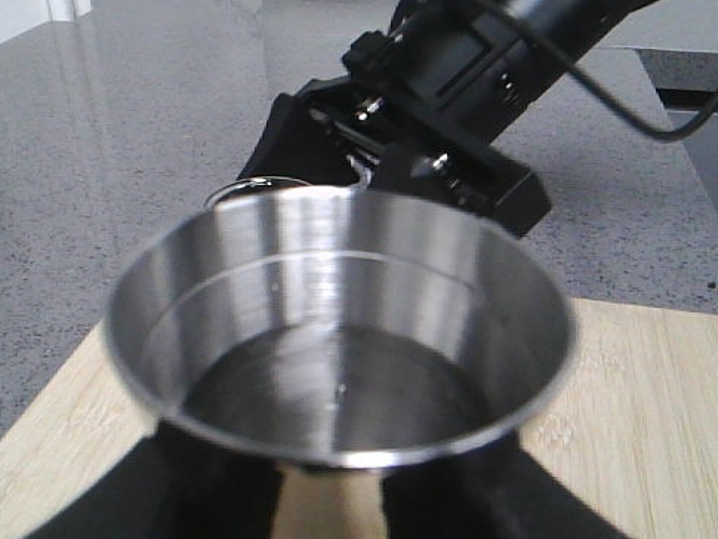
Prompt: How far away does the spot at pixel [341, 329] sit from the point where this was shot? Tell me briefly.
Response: Roughly 10.1 centimeters.

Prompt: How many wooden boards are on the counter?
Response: just one

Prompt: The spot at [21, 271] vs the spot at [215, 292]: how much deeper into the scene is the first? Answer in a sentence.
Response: It's 28.8 centimeters deeper.

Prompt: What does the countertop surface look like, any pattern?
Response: It's covered in fine dark speckles.

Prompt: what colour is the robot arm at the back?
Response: black

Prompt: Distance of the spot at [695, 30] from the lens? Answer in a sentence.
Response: I'd say 78.4 centimeters.

